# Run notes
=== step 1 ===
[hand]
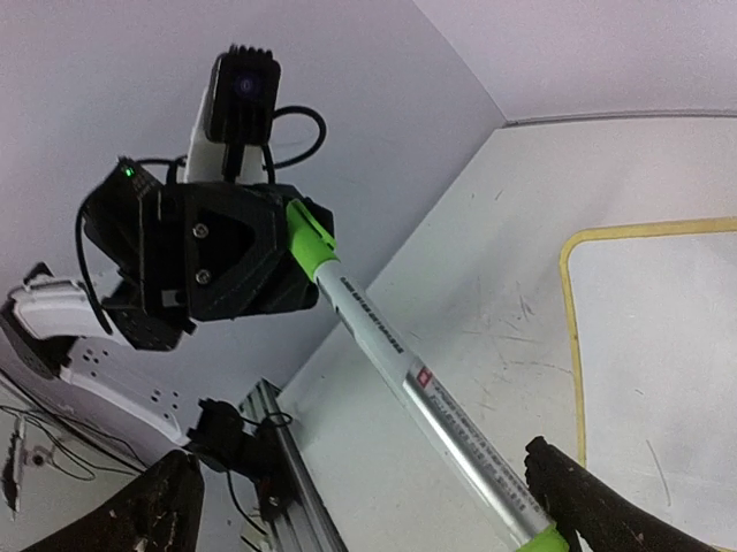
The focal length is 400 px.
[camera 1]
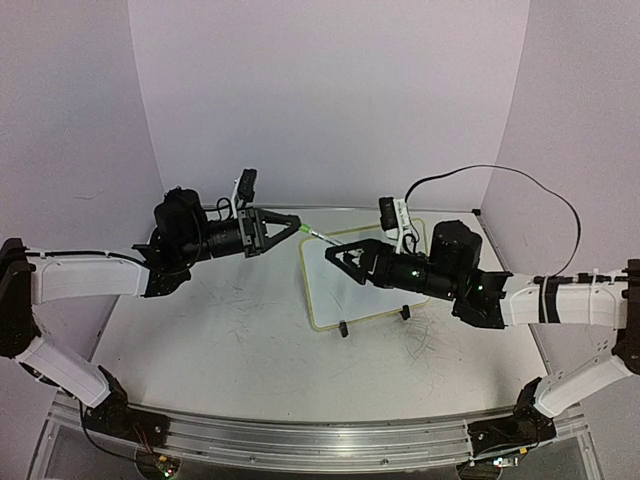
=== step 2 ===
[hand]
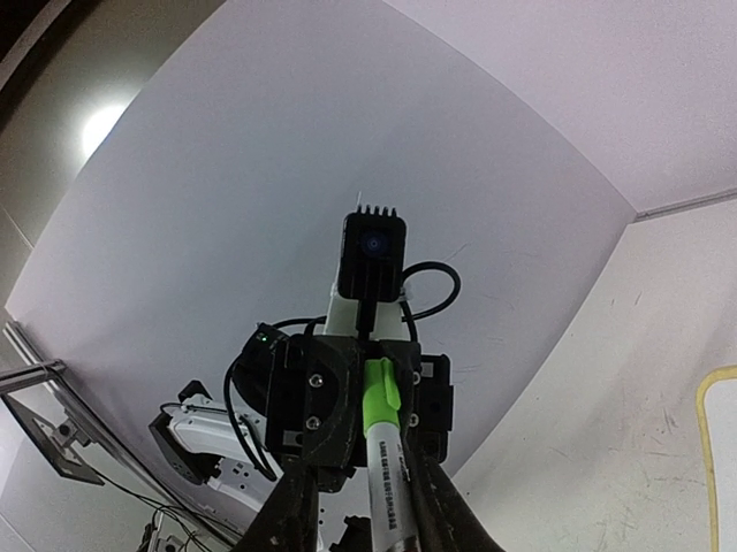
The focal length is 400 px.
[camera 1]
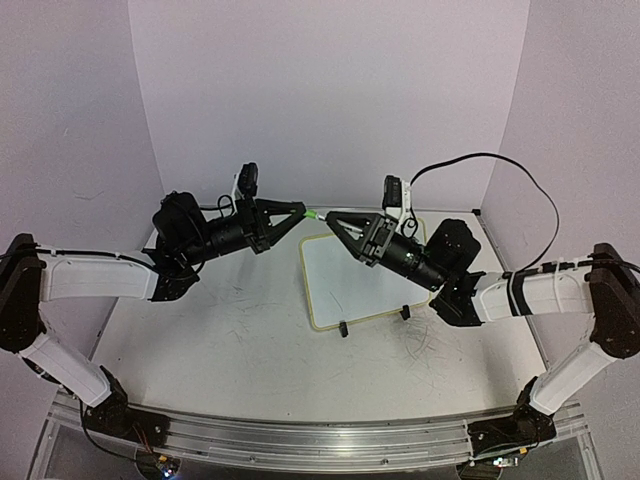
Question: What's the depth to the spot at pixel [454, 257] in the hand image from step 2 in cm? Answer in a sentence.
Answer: The z-distance from the camera to the spot at pixel [454, 257] in the hand image from step 2 is 69 centimetres.

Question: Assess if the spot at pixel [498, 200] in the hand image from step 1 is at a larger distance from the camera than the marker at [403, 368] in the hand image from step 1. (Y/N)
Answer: Y

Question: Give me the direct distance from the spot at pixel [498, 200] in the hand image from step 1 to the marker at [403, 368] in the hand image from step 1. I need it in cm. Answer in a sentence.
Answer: The 3D distance between the spot at pixel [498, 200] in the hand image from step 1 and the marker at [403, 368] in the hand image from step 1 comes to 58 centimetres.

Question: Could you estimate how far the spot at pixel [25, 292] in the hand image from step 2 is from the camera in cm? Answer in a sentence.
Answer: The depth at the spot at pixel [25, 292] in the hand image from step 2 is 66 centimetres.

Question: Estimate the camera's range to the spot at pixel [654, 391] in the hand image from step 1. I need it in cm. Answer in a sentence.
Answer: The spot at pixel [654, 391] in the hand image from step 1 has a depth from the camera of 17 centimetres.

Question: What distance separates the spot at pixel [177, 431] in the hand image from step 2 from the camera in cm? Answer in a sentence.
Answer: From the lens, the spot at pixel [177, 431] in the hand image from step 2 is about 41 centimetres away.

